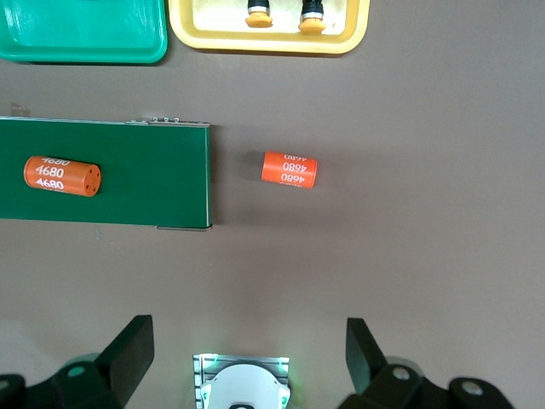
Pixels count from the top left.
(1) From this photo, how wide is the orange cylinder at <48, 174>?
1: 0.076 m 2: 0.044 m
Solution: 2
(2) Range to the yellow tray at <209, 25>?
1: 0.465 m 2: 0.144 m 3: 0.315 m 4: 0.213 m
Solution: 1
(3) Give me the longest visible dimension of the orange cylinder at <48, 174>.
1: 0.028 m 2: 0.053 m 3: 0.099 m
Solution: 3
